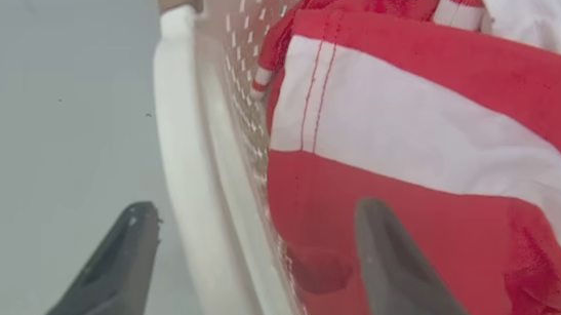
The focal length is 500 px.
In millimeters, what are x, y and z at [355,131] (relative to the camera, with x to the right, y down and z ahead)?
(28, -10, 193)

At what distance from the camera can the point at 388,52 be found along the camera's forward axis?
0.190 meters

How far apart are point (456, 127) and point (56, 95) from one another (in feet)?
0.659

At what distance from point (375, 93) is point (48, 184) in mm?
176

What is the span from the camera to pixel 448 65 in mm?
190

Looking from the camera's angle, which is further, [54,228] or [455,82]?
[54,228]

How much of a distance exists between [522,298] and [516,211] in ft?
0.156

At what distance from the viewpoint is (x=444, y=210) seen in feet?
0.653

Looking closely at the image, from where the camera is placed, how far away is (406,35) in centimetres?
19.0

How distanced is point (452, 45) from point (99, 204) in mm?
185

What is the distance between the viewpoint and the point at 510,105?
19.3 cm

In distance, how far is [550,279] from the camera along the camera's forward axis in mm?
222

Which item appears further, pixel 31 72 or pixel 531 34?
pixel 31 72

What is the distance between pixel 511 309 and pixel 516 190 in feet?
0.173

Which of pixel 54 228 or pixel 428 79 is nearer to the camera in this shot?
pixel 428 79

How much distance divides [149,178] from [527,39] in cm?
18.4

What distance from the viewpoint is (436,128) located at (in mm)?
193

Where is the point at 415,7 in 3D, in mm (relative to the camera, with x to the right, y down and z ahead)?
(56, -61, 211)

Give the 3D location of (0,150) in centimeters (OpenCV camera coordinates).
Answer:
(-14.7, -0.4, 26.2)

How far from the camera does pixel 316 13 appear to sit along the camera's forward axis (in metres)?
0.191

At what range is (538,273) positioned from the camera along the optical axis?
219mm
